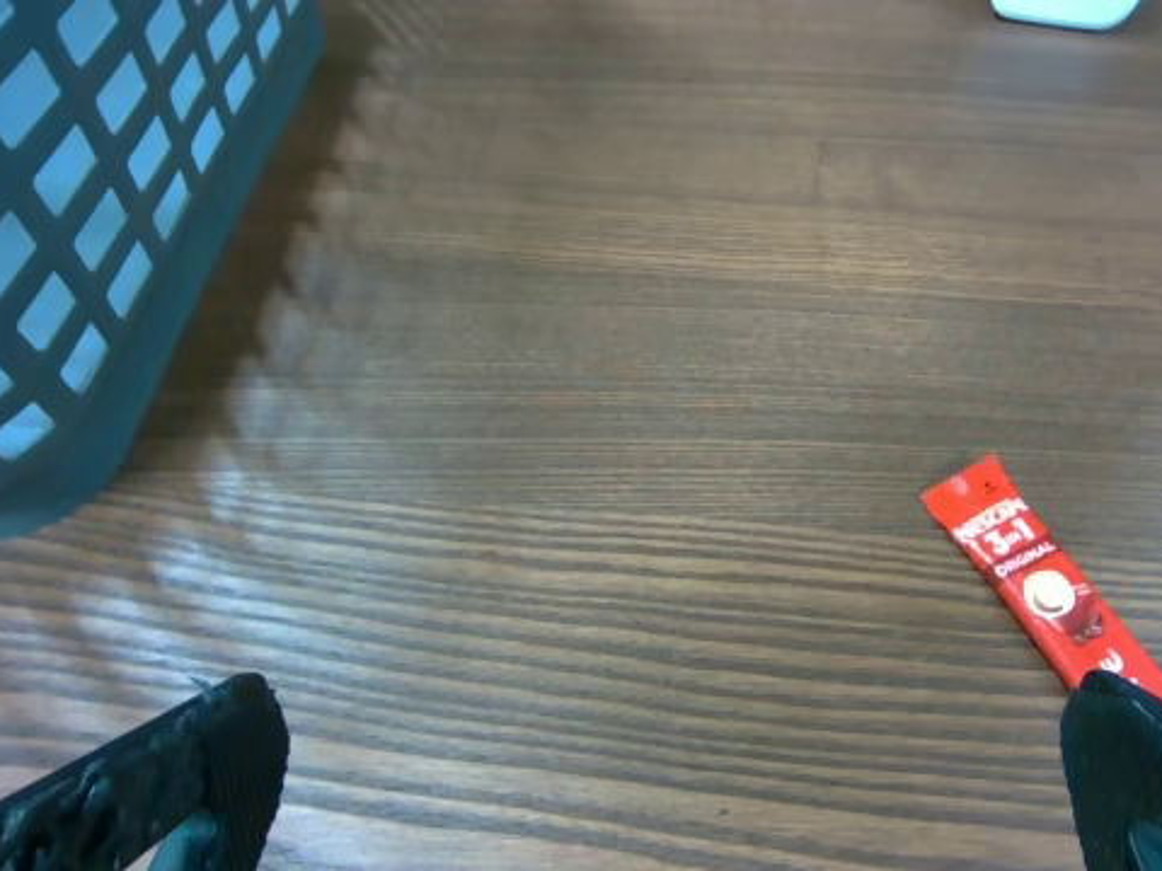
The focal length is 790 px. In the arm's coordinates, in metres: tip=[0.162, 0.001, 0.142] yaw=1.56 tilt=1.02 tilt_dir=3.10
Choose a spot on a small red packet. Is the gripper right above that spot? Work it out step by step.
Small red packet: pixel (1066, 615)
Going straight down, the gripper lands at: (637, 838)
Error right in the image ~ 0.142 m
Error up in the image ~ 0.068 m
Image right, in the arm's axes = (cos(yaw), sin(yaw)) = (cos(1.56), sin(1.56)) = (0.011, 1.000)
Image up, in the arm's axes = (-sin(yaw), cos(yaw)) = (-1.000, 0.011)
Move = error right * image right + error up * image up = 0.142 * (0.011, 1.000) + 0.068 * (-1.000, 0.011) = (-0.066, 0.143) m
Target = tip + move = (0.162, 0.001) + (-0.066, 0.143) = (0.096, 0.144) m
Distance to move = sqrt((-0.066)**2 + 0.143**2) = 0.157 m
Lined up (within 0.02 m)? 0.157 >= 0.02, so no
